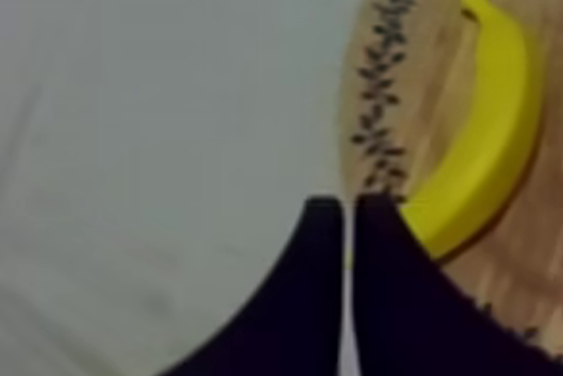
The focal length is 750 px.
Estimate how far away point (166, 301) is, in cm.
45.8
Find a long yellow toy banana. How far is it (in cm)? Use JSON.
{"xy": [455, 201], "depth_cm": 34.4}
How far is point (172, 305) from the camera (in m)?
0.455
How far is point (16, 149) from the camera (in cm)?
57.0
